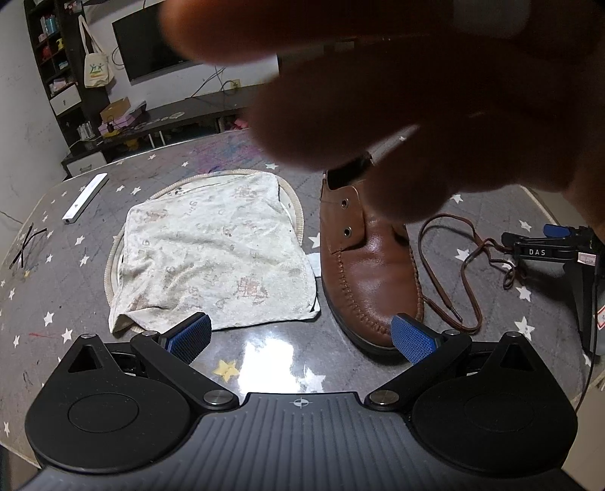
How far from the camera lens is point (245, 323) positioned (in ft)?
0.912

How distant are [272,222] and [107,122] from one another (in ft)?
7.408

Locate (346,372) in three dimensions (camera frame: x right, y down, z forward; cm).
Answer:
(4.2, 11.3, 23.9)

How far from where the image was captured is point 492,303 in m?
0.264

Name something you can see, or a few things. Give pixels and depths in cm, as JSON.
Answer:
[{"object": "brown shoelace", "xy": [469, 257], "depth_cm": 30.4}, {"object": "brown leather shoe", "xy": [362, 264], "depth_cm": 25.8}]

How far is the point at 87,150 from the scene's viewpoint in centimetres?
168.8

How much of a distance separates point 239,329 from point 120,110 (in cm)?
243.8

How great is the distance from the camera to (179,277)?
32.8cm

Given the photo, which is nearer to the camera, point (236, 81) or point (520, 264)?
point (520, 264)

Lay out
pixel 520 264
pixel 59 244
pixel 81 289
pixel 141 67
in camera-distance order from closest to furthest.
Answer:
pixel 520 264 → pixel 81 289 → pixel 59 244 → pixel 141 67

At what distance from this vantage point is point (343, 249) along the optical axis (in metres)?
0.272

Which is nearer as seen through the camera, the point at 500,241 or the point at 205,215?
the point at 500,241

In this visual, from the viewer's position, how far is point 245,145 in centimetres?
54.2

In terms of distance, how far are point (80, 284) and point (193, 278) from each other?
8.14 inches

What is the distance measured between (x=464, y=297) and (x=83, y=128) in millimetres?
2782

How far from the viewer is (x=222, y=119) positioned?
1784 millimetres

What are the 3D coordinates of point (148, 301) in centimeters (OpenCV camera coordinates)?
(-18.8, 6.5, 30.7)

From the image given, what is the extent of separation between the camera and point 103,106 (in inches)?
70.68
